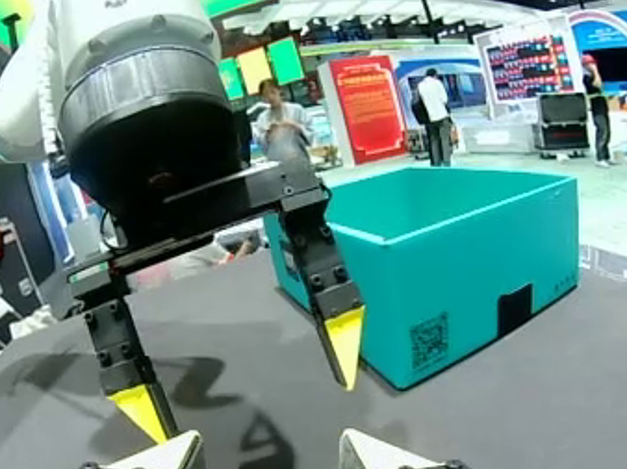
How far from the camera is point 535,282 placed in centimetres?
38.0

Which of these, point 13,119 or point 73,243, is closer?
point 13,119

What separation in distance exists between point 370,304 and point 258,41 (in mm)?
8702

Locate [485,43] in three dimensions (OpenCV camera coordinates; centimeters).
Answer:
(333.5, -374.6, 643.8)

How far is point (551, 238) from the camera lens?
38.2 cm

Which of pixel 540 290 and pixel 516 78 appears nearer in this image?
pixel 540 290

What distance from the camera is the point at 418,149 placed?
7243mm

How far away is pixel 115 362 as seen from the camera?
159mm

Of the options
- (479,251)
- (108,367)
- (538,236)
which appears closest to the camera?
(108,367)

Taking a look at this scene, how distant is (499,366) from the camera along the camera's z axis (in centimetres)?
32.9

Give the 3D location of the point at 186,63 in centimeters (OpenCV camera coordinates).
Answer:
(-4.3, -6.2, 12.5)

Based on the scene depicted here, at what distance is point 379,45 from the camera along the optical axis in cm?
808.6

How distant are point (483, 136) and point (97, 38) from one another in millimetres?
7275

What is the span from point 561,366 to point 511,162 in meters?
5.939

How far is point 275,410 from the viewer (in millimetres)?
340

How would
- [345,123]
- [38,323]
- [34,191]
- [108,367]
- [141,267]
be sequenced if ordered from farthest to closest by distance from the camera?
[345,123], [34,191], [38,323], [141,267], [108,367]

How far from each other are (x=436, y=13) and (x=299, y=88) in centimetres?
383.5

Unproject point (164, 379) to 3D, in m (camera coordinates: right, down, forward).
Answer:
(-0.182, 0.175, 0.434)

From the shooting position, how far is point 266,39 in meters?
7.884

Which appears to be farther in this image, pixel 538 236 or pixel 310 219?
pixel 538 236

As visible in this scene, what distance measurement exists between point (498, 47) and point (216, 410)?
7.798 meters

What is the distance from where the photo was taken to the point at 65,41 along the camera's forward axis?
170 mm

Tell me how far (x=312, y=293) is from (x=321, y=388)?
218mm
